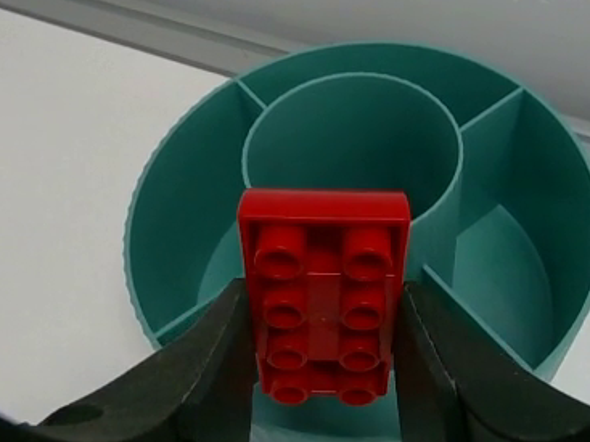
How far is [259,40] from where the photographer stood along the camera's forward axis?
414 mm

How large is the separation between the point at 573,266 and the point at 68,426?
0.177 m

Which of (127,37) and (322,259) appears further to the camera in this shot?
(127,37)

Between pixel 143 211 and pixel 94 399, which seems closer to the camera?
pixel 94 399

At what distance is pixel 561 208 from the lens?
8.41 inches

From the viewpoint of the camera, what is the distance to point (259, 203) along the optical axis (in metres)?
0.122

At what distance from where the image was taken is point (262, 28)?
0.430 m

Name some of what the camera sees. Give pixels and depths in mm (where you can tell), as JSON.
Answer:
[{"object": "red brick", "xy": [323, 322], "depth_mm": 136}, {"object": "bowl", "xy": [544, 203], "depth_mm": 226}, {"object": "central ring", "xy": [351, 89]}]

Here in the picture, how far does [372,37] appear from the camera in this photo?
393 mm

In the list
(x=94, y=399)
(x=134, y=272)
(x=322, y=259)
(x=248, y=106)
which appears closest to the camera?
(x=94, y=399)

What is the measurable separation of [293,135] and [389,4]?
20.3 cm

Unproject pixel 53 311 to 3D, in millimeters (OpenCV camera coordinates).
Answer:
(-112, 42, 302)

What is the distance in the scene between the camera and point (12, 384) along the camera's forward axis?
0.929 feet

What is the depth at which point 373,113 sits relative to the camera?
0.202 metres

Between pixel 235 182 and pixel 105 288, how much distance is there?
90 mm

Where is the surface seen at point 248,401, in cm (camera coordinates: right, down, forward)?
(-0.9, 3.4, 12.2)

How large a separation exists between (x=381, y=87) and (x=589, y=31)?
18.6cm

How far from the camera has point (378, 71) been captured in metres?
0.243
